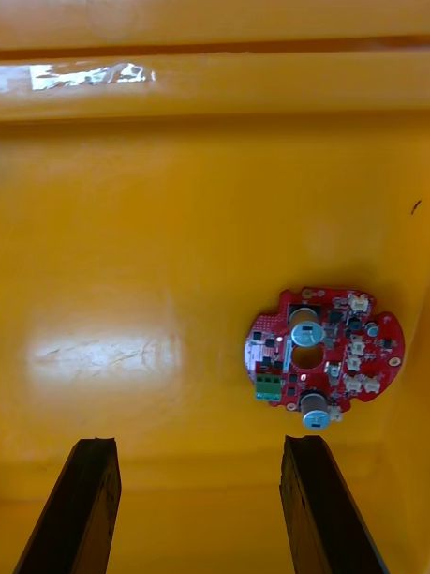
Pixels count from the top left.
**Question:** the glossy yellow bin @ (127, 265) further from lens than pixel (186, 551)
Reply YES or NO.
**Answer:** NO

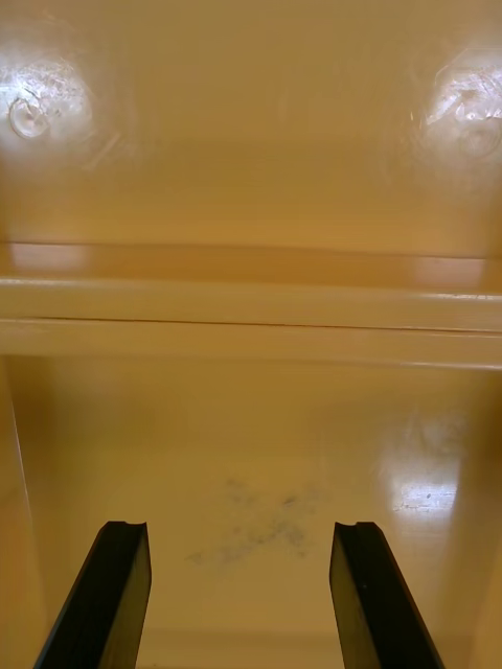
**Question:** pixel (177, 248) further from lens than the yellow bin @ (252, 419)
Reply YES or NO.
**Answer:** NO

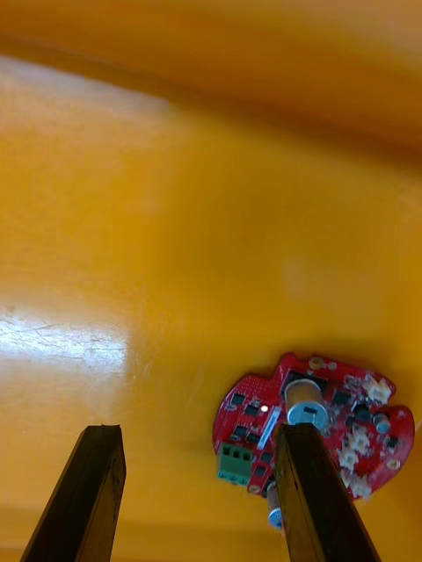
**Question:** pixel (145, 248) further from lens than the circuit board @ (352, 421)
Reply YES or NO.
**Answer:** NO

